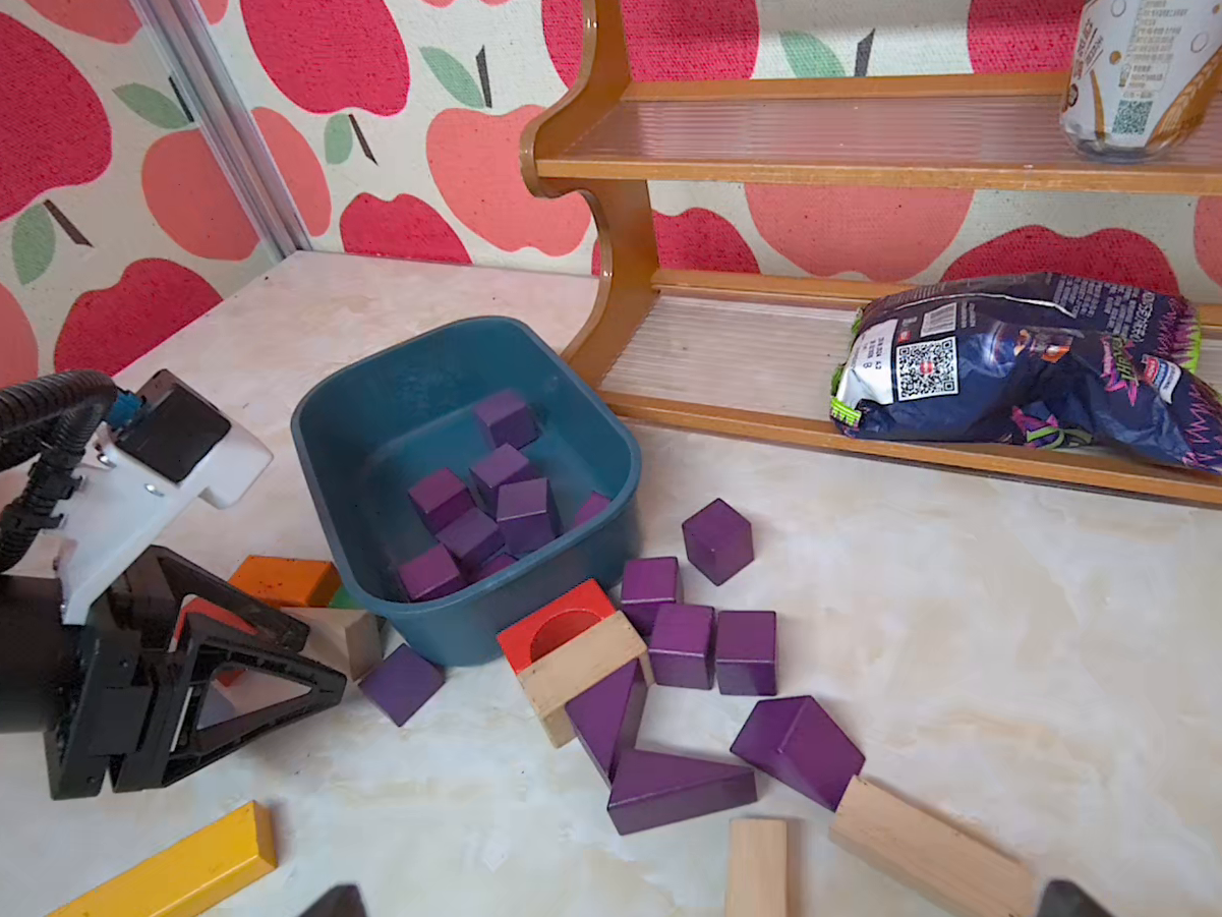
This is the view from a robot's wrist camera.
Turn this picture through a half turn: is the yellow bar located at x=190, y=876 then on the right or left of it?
right
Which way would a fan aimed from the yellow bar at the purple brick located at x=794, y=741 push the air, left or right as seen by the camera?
right
